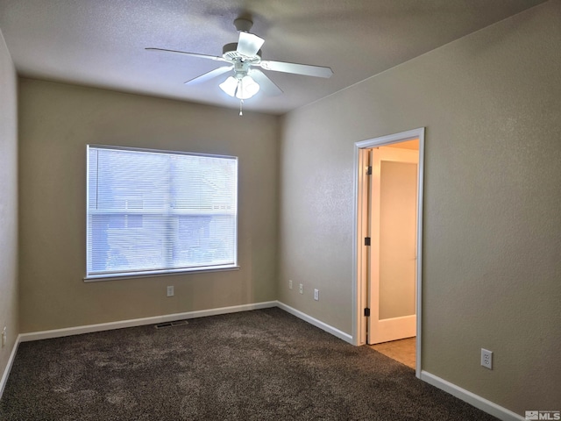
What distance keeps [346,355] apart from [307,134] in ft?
8.32

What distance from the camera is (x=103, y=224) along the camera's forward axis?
13.3 feet

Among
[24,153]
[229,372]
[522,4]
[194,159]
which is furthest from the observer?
[194,159]

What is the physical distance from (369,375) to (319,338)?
903mm

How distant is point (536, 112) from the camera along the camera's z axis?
2225 mm

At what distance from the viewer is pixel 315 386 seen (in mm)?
2814

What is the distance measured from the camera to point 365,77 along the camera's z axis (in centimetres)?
349

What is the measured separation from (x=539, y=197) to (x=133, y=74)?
346cm

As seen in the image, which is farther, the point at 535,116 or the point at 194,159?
the point at 194,159

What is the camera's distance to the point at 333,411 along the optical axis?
2.47 m

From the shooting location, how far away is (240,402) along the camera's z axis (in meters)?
2.58

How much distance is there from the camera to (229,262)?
4840 millimetres

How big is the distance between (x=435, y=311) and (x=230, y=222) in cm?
279

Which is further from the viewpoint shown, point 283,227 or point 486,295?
point 283,227

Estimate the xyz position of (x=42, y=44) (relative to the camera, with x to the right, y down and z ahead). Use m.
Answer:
(-1.85, -1.29, 2.85)

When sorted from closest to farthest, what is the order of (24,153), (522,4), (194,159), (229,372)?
(522,4), (229,372), (24,153), (194,159)

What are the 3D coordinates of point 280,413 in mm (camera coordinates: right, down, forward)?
(-3, 1351, 2436)

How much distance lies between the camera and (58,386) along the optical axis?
9.07 ft

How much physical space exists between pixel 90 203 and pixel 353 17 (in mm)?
3233

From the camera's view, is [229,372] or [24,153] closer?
[229,372]

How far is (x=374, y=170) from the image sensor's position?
3.73m

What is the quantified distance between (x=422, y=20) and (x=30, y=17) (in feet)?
8.48

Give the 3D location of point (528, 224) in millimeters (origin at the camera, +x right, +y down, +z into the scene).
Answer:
(1536, 84, 2270)
